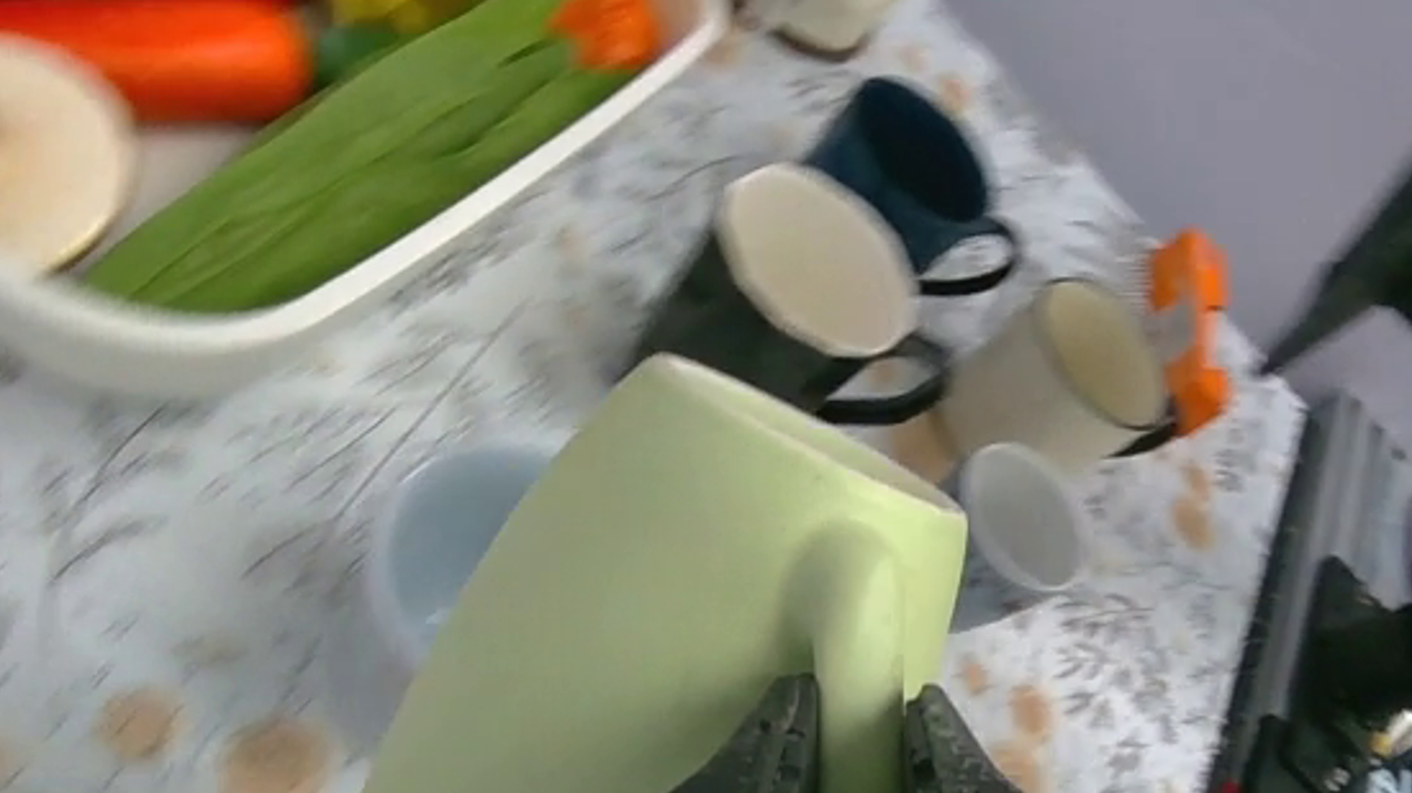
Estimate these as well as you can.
### When painting this scene from back to front, would the mug at (1061, 391) be painted after the handle at (848, 591)?
No.

### Interpolating halfway from the handle at (848, 591) toward the mug at (1061, 391), is the new point to the right or left of where you started?
Right.

### Scanning this photo from top to bottom, which do you reach first, the mug at (1061, 391) or the handle at (848, 591)?
The mug.

### From the camera's view, a person staring at the mug at (1061, 391) hears 'look at the handle at (848, 591)'. Which way do they turn, left or right?
Left.

